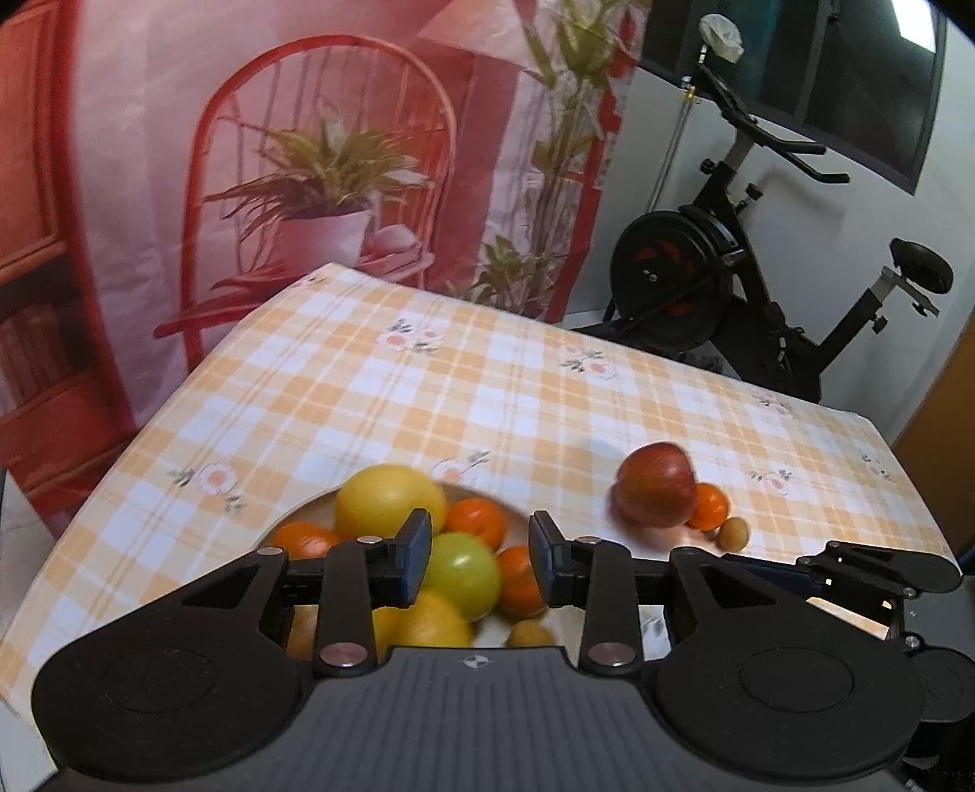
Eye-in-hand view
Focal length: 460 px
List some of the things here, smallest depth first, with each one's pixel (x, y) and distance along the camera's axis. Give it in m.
- yellow fruit: [432, 621]; 0.173 m
- green apple: [462, 568]; 0.207 m
- yellow fruit: [531, 633]; 0.208 m
- orange fruit: [301, 539]; 0.217 m
- orange fruit: [520, 598]; 0.219 m
- yellow fruit: [376, 500]; 0.224 m
- round plate: [565, 624]; 0.231 m
- orange fruit: [481, 518]; 0.252 m
- red apple: [654, 487]; 0.282 m
- small brown fruit: [733, 535]; 0.294 m
- orange fruit: [712, 509]; 0.301 m
- black exercise bike: [684, 279]; 1.278 m

